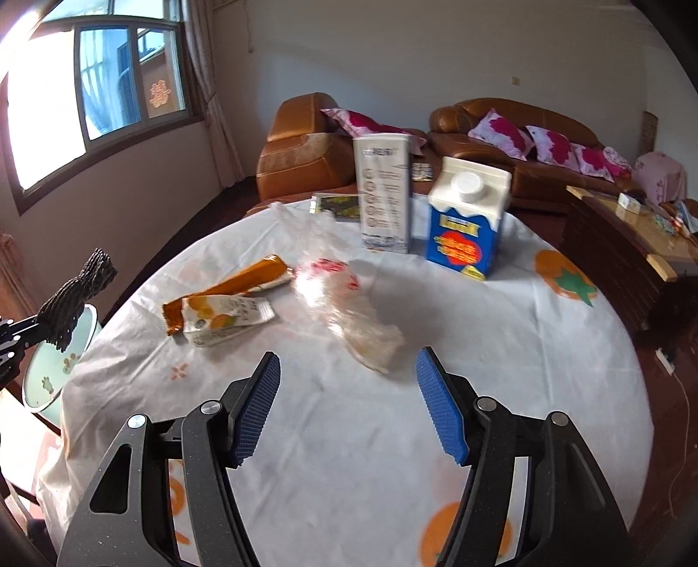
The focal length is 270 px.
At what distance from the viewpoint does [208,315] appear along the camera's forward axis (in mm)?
223

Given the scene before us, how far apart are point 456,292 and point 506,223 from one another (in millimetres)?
155

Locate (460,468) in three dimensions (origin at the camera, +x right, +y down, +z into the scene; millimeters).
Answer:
(70, 110, 124)

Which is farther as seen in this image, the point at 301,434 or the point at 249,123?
the point at 249,123

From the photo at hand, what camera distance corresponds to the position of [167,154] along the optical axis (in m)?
1.50

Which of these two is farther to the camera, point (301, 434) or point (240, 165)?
point (240, 165)

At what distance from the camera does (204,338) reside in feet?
0.72

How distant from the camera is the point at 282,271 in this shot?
0.28 meters

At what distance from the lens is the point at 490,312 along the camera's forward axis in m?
0.22

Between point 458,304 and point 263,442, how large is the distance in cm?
19.8

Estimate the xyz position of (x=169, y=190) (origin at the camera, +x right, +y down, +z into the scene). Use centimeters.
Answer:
(-129.7, -70.7, 159.4)

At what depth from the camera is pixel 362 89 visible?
2.00 meters

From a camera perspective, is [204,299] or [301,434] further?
[204,299]

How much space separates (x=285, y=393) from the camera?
7.16 inches

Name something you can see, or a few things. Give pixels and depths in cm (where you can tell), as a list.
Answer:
- dark flat packet (336, 203): 37.4 cm
- blue milk carton (467, 223): 23.7 cm
- bin (57, 362)
- orange wrapper (231, 288): 26.0 cm
- crumpled clear plastic bag (345, 305)
- white tablecloth (349, 458): 14.1 cm

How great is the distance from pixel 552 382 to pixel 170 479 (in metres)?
0.29

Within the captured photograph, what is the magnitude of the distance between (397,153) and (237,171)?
259.0 centimetres

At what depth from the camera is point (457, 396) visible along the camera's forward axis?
7.6 cm
